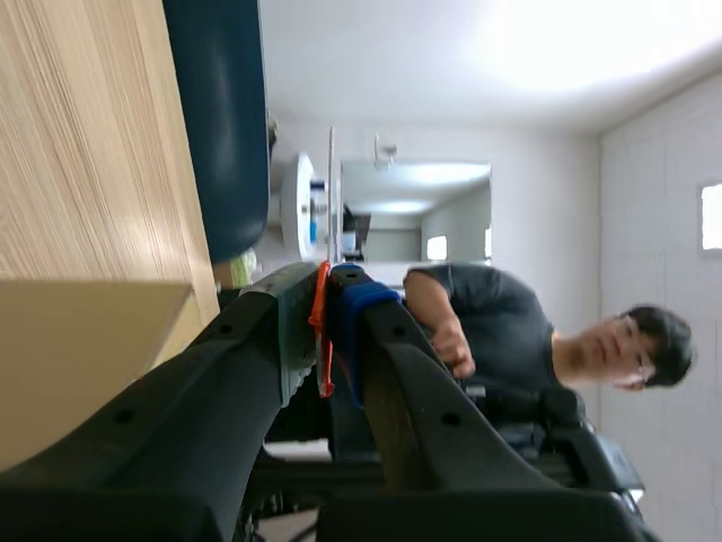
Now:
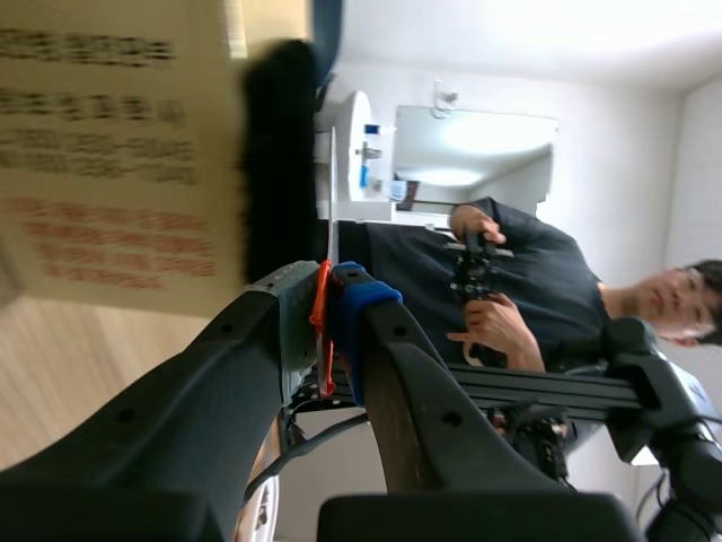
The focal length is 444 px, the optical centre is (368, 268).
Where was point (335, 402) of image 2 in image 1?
[295, 507]
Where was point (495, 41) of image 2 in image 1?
[427, 99]
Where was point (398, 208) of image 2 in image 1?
[351, 256]
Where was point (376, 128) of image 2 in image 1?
[321, 184]
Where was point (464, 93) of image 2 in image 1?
[403, 143]
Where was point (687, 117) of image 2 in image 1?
[606, 156]
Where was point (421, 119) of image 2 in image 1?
[365, 166]
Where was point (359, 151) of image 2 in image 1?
[307, 209]
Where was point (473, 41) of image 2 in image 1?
[406, 100]
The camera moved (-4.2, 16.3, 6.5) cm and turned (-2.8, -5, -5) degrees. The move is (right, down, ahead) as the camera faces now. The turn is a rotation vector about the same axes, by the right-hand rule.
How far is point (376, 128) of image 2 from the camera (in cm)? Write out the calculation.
Same point in image 1: (321, 184)
Lens distortion: small
Corrected for the turn = (321, 184) rotated by (2.8, 5, 5) degrees = (368, 160)
Disparity in y = 160 − 128 = 32 px
Pixels from centre = 160 − 268 = -108 px
Depth = (focal length × move down − pixels from centre × move ahead) ÷ disparity = (444 × 16.3 − (-108) × 6.5) ÷ 32 = (7237.2 − (-702)) ÷ 32 = 7939.2 ÷ 32 = 248.1 cm
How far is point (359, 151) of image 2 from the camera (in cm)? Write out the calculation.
Same point in image 1: (307, 209)
Lens distortion: small
Corrected for the turn = (307, 209) rotated by (2.8, 5, 5) degrees = (352, 184)
Disparity in y = 184 − 151 = 33 px
Pixels from centre = 184 − 268 = -84 px
Depth = (focal length × move down − pixels from centre × move ahead) ÷ disparity = (444 × 16.3 − (-84) × 6.5) ÷ 33 = (7237.2 − (-546)) ÷ 33 = 7783.2 ÷ 33 = 235.9 cm
